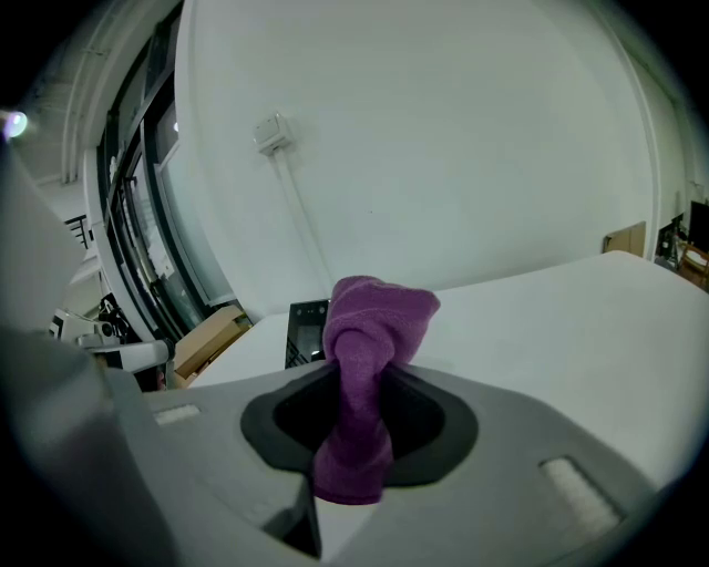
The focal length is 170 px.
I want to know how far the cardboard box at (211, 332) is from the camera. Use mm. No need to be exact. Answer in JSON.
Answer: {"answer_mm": 452}
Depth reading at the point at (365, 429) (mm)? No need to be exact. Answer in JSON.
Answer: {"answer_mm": 83}
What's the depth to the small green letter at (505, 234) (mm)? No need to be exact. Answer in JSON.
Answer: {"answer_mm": null}
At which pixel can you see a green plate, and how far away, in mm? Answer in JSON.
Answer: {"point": null, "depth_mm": null}
